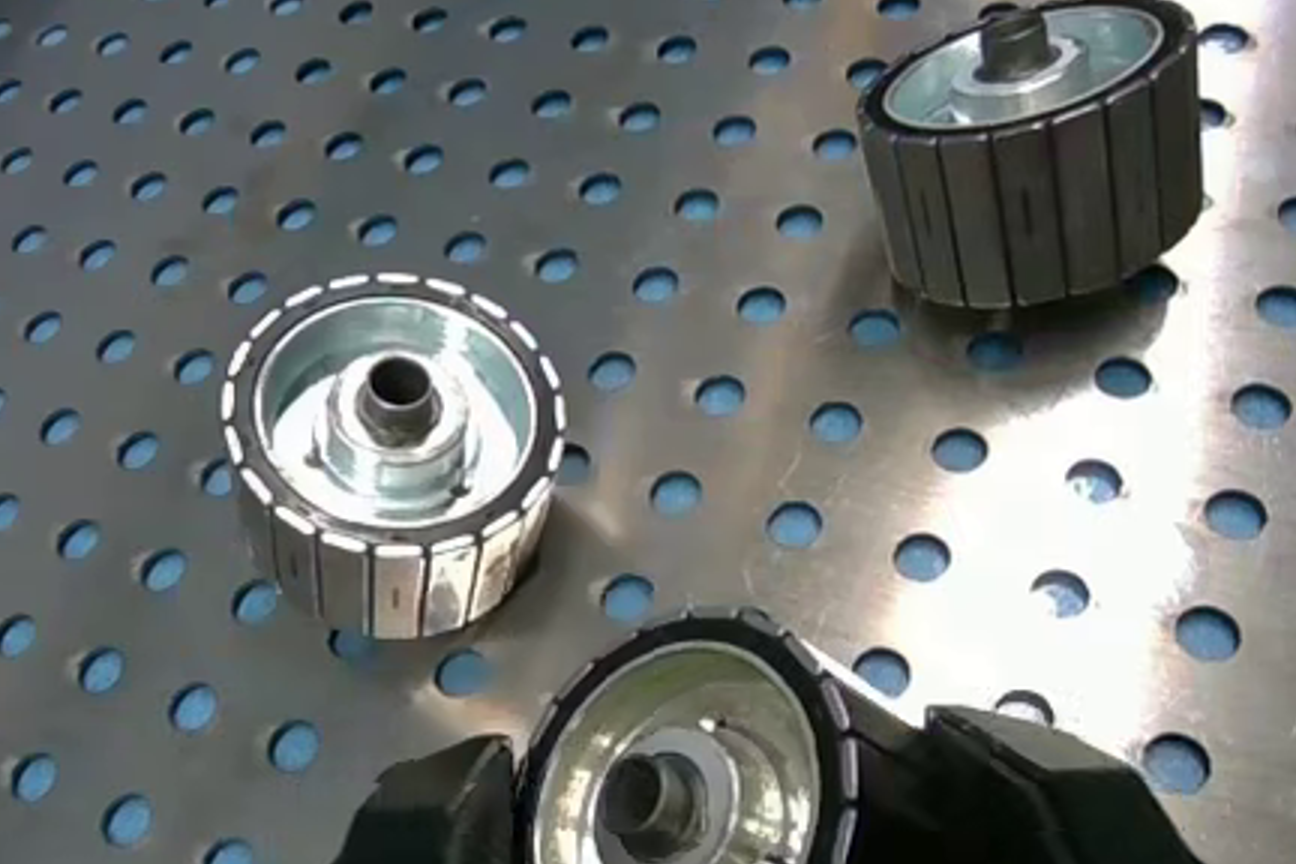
Please work out how wide the metal roller near (1030,148) is. Report lengths in metres. Digits only.

0.035

